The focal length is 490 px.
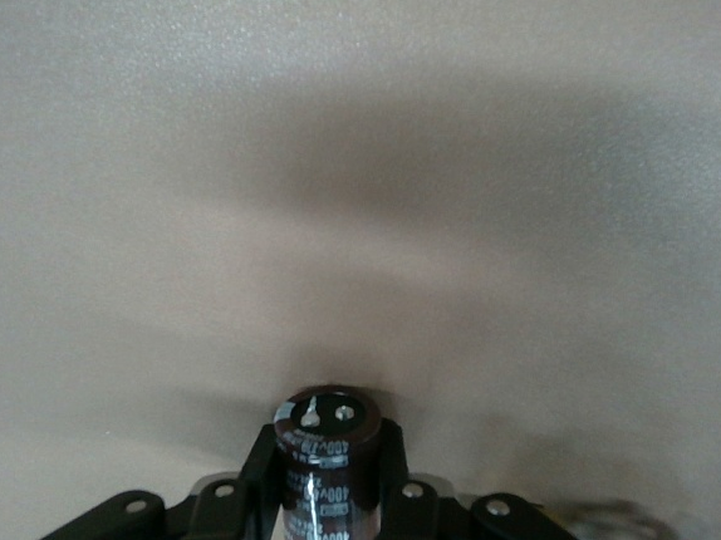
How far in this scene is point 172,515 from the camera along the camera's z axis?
0.113 metres

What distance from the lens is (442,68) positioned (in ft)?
0.401

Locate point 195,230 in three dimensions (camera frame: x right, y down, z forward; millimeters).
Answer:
(-47, -11, 139)

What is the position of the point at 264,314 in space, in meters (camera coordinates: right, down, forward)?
(-0.029, 0.013, 0.146)

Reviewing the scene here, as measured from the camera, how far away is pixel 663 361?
0.143m

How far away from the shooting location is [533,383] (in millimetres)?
148

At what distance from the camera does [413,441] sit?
15.7cm

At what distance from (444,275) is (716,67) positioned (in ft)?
0.273

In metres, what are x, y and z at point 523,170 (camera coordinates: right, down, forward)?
(0.043, -0.026, 0.129)

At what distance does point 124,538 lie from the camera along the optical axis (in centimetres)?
9.9

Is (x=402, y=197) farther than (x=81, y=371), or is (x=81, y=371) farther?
(x=81, y=371)

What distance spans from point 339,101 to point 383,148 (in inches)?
0.65

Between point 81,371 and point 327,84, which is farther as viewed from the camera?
point 81,371

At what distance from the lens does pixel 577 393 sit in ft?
0.487

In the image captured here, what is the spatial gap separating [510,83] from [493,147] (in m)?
0.016

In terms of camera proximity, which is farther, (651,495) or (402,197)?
(651,495)

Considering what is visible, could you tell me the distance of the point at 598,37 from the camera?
0.118 m

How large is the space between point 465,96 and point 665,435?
0.400 feet

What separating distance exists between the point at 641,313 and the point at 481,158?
0.215 feet

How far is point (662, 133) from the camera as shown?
4.89 inches

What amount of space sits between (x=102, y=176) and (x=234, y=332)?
0.057 m
